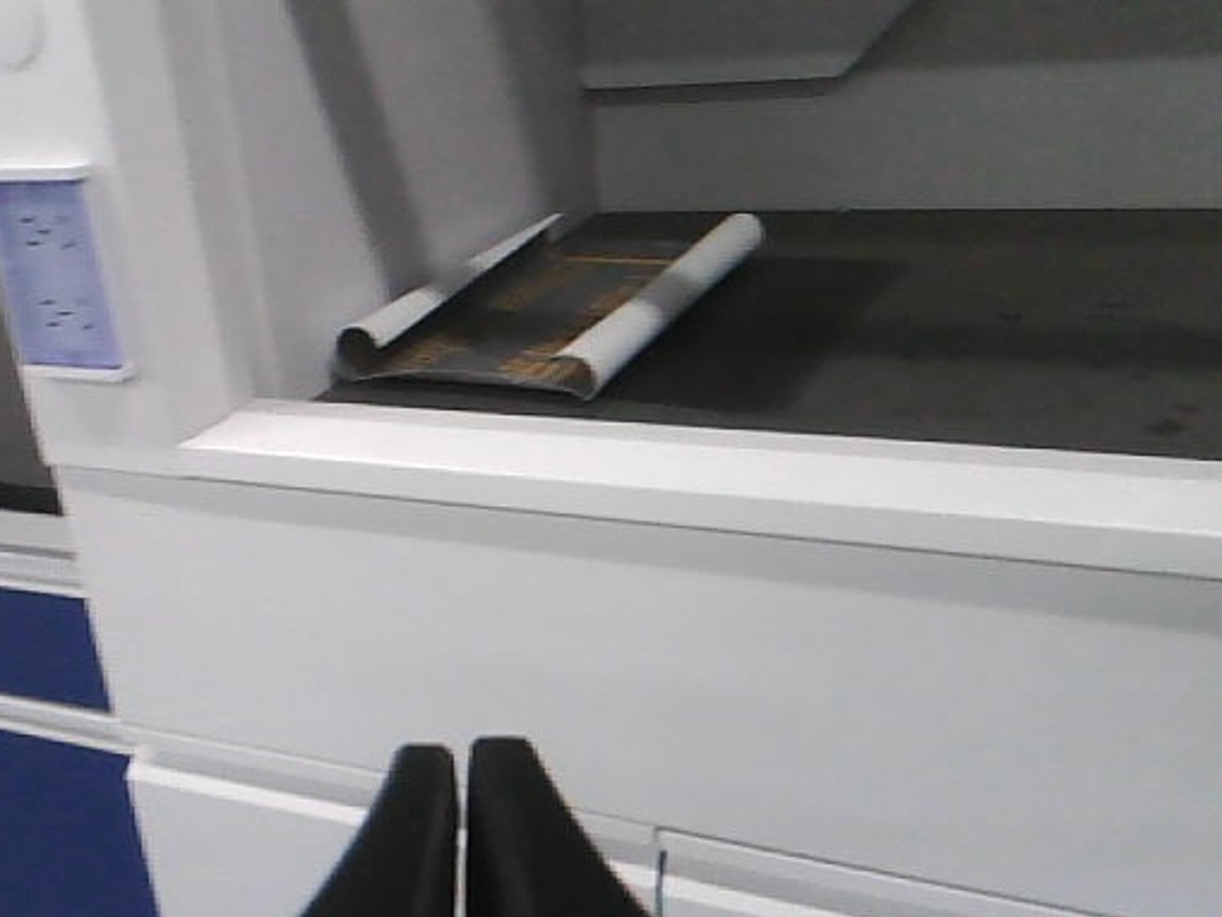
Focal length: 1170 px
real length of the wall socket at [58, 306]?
Approx. 10.5 cm
